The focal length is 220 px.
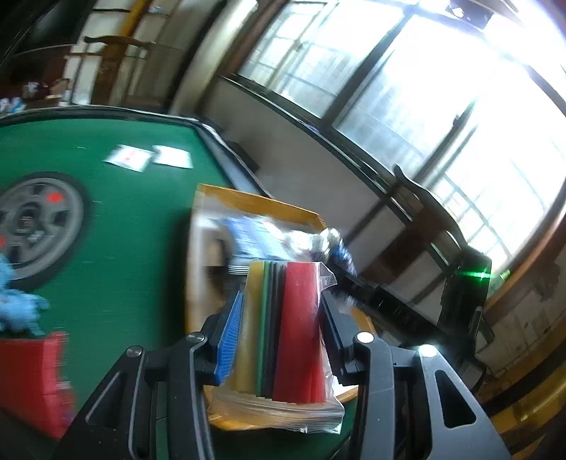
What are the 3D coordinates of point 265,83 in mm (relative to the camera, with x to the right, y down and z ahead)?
(-136, -1407, 1620)

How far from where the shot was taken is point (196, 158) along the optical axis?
462mm

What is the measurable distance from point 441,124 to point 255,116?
4.255 ft

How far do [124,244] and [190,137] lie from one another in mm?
432

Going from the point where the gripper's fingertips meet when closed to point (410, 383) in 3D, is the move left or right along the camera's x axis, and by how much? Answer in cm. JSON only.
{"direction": "right", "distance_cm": 5.0}

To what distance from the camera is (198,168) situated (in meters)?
0.44

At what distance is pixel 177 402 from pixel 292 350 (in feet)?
0.20

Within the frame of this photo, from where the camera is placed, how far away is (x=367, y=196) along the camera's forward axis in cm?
97.0

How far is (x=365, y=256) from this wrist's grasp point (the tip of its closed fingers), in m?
0.94

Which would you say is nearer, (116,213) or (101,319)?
(101,319)

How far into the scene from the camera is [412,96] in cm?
83.8

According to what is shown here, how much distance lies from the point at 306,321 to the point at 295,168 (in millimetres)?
1268

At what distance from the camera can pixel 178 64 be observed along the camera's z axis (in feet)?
4.99

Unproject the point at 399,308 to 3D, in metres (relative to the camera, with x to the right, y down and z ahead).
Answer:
(0.109, 0.064, 0.170)

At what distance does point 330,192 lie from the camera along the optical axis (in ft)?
3.68

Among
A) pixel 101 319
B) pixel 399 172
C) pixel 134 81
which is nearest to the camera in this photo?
pixel 101 319

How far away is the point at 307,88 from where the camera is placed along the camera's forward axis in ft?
4.54

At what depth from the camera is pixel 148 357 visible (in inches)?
2.55

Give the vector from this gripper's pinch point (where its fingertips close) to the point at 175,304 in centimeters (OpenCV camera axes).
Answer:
(-11.7, 4.0, 8.3)

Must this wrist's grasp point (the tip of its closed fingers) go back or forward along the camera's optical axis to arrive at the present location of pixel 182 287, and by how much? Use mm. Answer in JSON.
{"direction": "forward", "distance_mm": 104}

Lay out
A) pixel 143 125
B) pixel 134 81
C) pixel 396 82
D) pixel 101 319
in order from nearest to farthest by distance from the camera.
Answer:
1. pixel 101 319
2. pixel 143 125
3. pixel 396 82
4. pixel 134 81

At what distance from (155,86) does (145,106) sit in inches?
13.73

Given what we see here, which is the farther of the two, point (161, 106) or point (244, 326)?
point (161, 106)

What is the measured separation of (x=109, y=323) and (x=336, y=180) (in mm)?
1108

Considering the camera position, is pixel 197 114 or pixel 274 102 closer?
pixel 274 102

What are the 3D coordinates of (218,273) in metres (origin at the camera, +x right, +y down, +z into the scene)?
(-0.074, 0.043, 0.252)

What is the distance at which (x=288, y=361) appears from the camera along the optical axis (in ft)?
0.29
